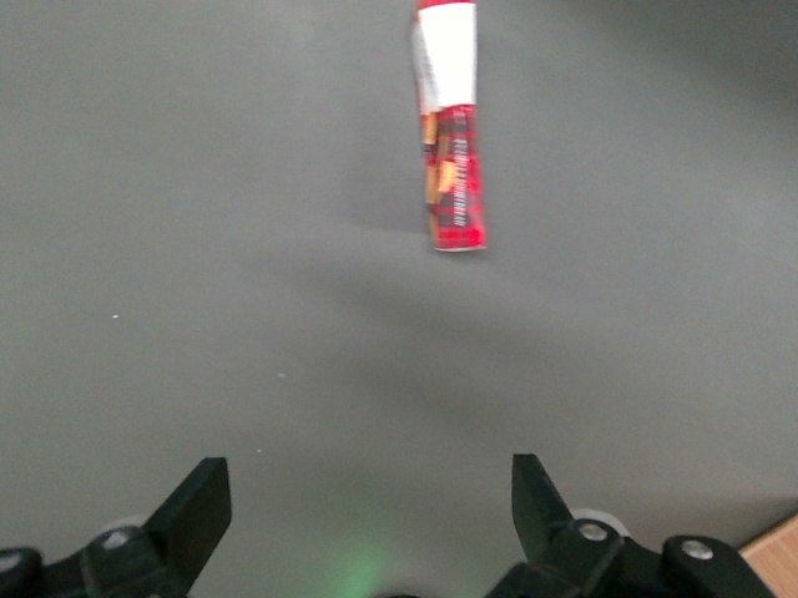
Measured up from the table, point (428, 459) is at 0.000 metres.
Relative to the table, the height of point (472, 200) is 0.102 metres.
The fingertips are 0.387 metres off the table.
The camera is 0.527 metres above the table.
